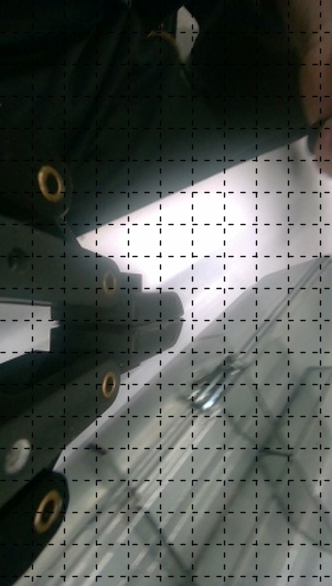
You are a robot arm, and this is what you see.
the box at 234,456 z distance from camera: 5 inches
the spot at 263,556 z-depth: 5 inches
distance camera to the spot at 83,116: 8 inches
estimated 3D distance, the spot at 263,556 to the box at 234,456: 2 inches
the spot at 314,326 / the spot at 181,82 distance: 9 inches
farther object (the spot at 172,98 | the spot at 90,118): the spot at 172,98
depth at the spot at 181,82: 10 inches
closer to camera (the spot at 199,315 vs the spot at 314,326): the spot at 199,315
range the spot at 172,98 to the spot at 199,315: 8 inches
